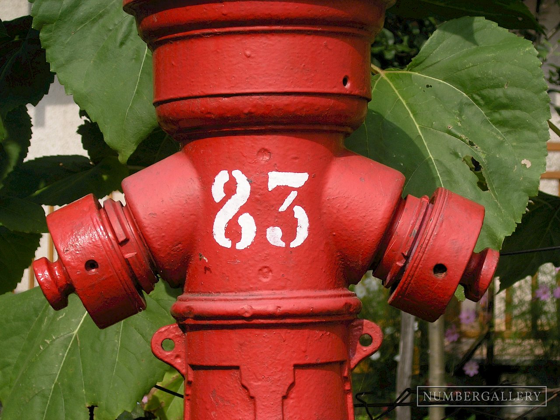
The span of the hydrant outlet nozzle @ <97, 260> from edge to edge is 11.1 centimetres.
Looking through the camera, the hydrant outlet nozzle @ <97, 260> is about 96.0 centimetres away.
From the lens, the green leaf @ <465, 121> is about 122.8 centimetres away.
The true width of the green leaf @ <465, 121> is 22.2 centimetres.
